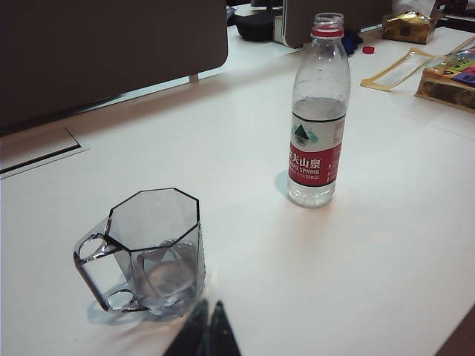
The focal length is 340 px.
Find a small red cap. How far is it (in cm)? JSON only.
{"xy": [368, 50], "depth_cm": 98.8}
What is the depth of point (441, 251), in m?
0.381
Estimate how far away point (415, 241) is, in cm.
39.3
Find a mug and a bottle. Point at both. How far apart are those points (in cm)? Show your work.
Mug: at (151, 233), depth: about 33.9 cm
Bottle: at (320, 96), depth: about 35.8 cm
Offset in the image plane: about 22.6 cm
Depth offset = 35.8 - 33.9 = 1.9 cm
Total distance = sqrt(offset in the image plane^2 + depth offset^2) = sqrt(22.6^2 + 1.9^2) = 22.7 cm
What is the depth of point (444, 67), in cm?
72.0
